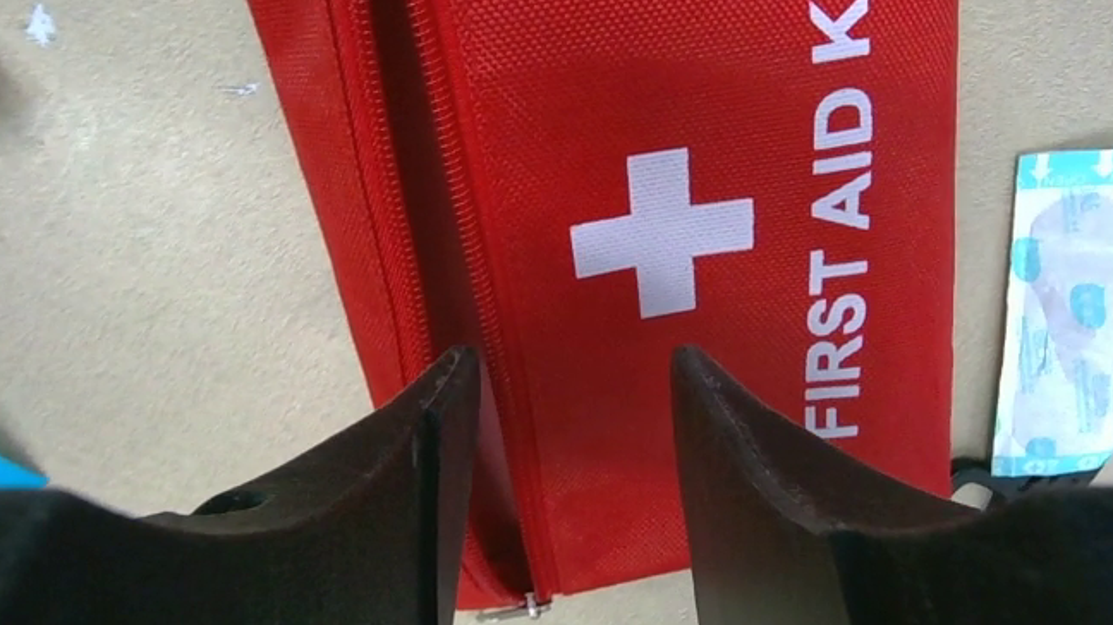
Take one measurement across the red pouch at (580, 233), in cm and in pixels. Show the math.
Real size ~ 13.0 cm
Opposite edges: (325, 233), (952, 233)
Size in the image = 952 - 325 = 627 px
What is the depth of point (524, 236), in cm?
14.1
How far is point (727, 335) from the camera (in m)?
0.159
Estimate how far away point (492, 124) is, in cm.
13.0
